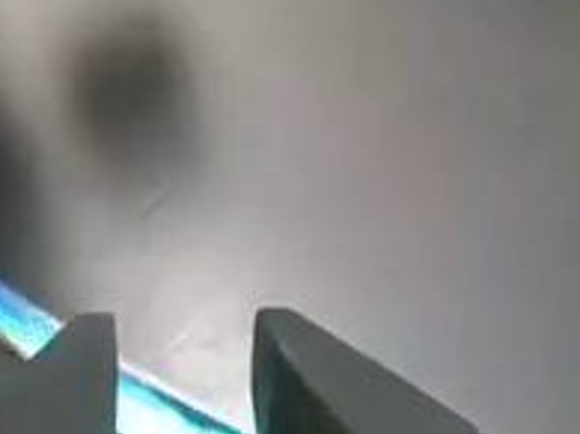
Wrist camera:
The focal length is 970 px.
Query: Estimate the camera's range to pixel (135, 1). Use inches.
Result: approximately 10 inches
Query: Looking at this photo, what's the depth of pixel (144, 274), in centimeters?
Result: approximately 23 centimeters
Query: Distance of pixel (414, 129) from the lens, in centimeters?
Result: approximately 25 centimeters
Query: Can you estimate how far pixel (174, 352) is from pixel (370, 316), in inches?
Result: approximately 2 inches
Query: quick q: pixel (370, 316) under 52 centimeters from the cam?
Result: yes
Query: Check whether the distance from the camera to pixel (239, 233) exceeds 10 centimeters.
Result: yes
